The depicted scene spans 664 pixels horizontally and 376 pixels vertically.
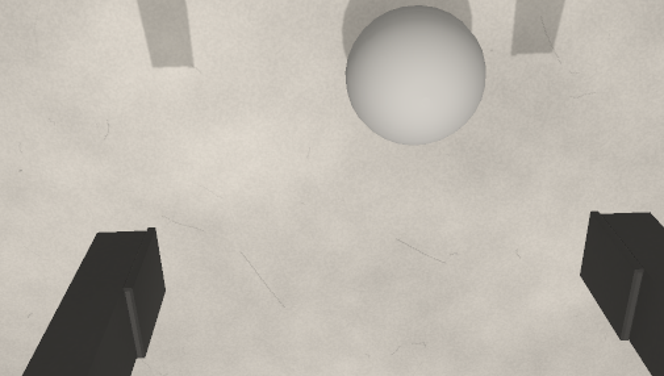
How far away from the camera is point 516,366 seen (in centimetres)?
23.2

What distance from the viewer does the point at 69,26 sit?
17.1 centimetres

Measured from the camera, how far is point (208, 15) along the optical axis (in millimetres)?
171

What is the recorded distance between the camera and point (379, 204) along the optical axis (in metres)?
0.200

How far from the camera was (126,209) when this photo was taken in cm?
19.8

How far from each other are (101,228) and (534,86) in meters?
0.133

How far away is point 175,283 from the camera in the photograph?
211mm

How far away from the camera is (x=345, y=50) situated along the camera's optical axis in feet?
0.581

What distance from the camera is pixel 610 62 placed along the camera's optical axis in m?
0.182

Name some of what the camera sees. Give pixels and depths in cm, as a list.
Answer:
- ball [416,75]: 14.7 cm

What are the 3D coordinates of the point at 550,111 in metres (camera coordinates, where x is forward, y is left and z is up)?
(0.188, -0.061, 0.022)

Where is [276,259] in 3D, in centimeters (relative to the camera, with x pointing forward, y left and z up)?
(20.8, 1.7, -2.2)
